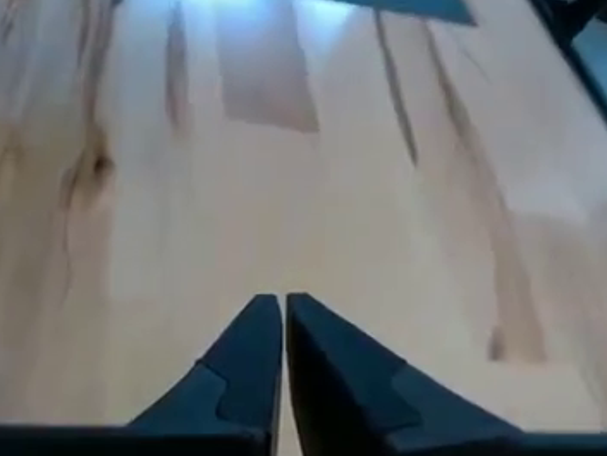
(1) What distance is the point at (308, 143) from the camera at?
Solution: About 249 mm.
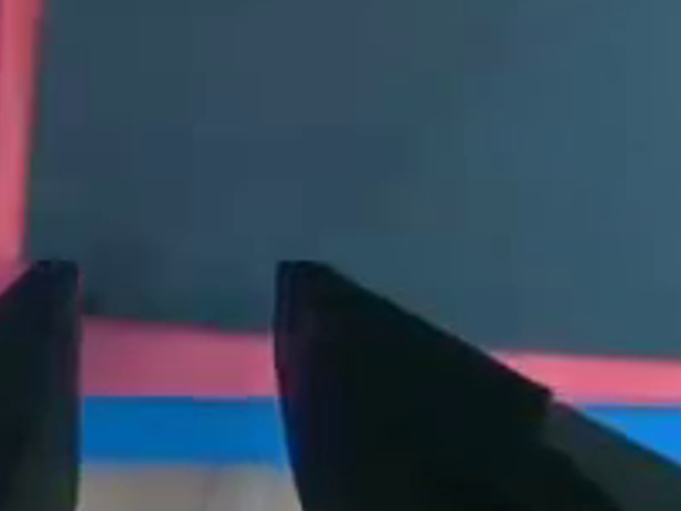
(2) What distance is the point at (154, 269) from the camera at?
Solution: About 119 mm.
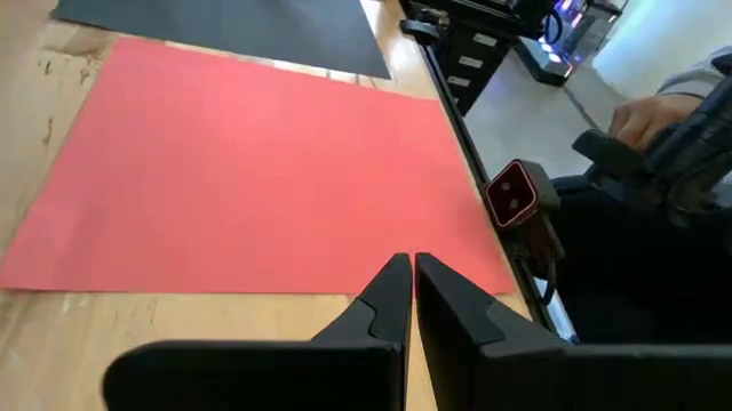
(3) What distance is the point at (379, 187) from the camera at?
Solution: About 307 mm.
